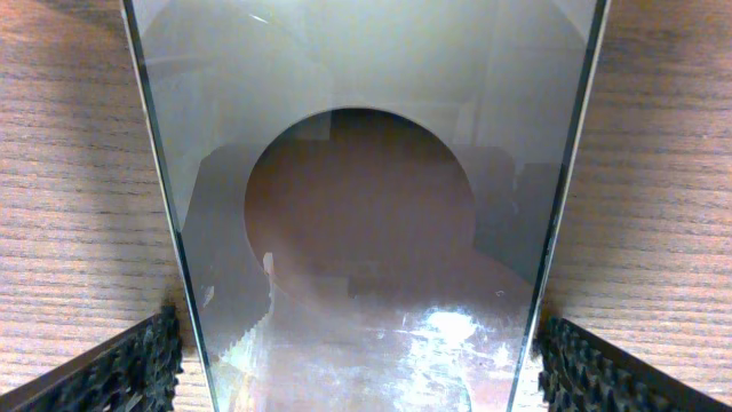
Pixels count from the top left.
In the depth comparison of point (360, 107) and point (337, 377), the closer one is point (360, 107).
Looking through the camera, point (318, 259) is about 3 in away.
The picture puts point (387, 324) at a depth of 3 in.
